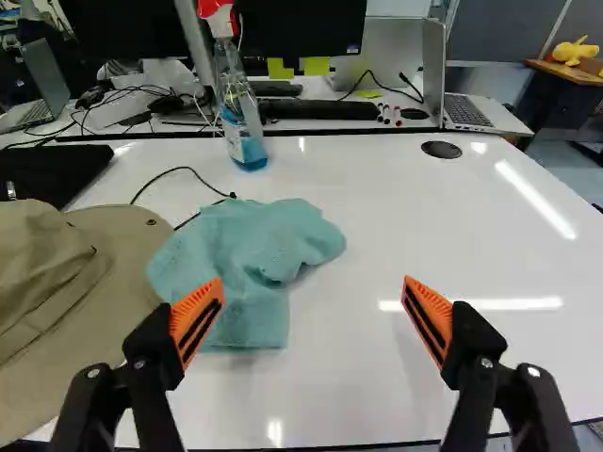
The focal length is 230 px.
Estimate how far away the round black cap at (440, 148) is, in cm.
52.2
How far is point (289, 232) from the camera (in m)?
0.282
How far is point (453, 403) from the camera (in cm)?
18.9
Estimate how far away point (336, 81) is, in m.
0.813
